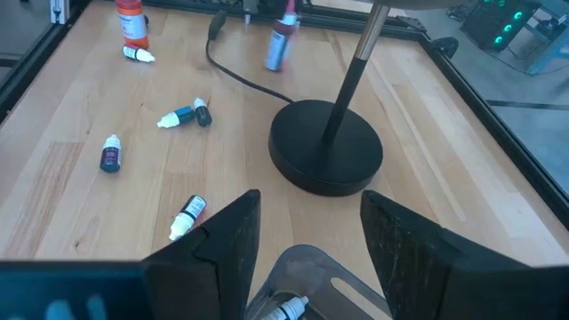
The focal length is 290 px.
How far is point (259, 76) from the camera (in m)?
0.480
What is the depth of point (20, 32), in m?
1.645
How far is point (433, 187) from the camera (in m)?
0.389
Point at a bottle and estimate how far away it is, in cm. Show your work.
Pixel: (135, 19)
Edges: (122, 26), (145, 21)
Size in the image = √((145 - 122)² + (26 - 21)²) = 24 px
Physical size ≈ 3.3 cm
Distance = focal length · physical size / size in the image = 290 · 3.3 / 24 = 39.9 cm
